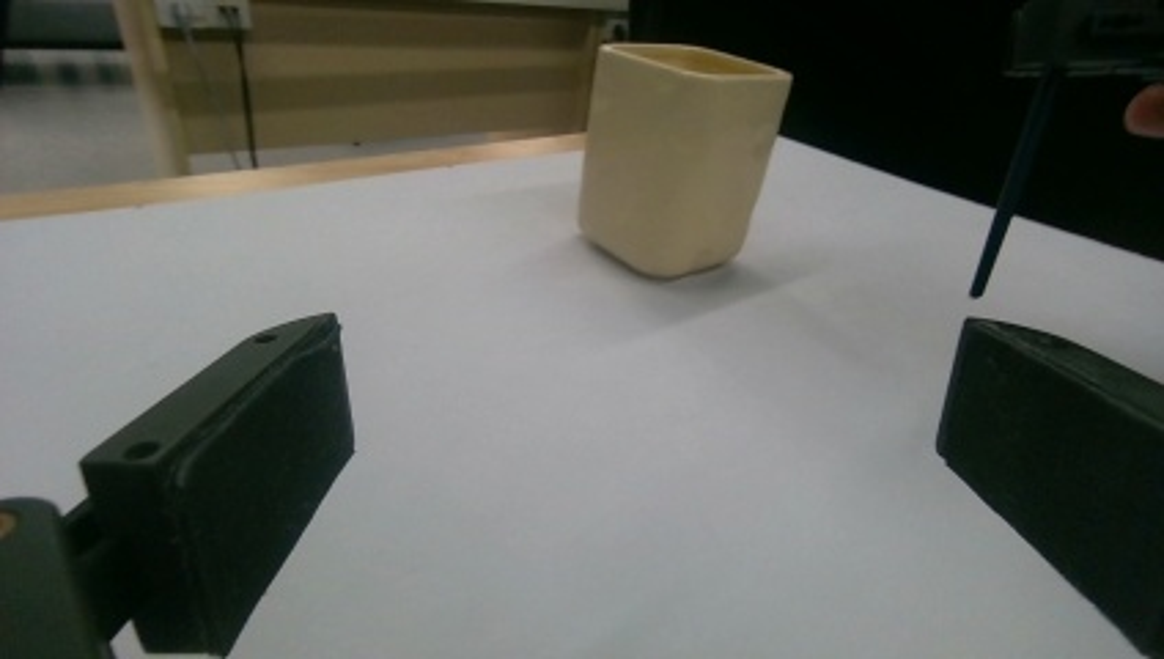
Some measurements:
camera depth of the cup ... 28 centimeters
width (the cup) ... 10 centimeters
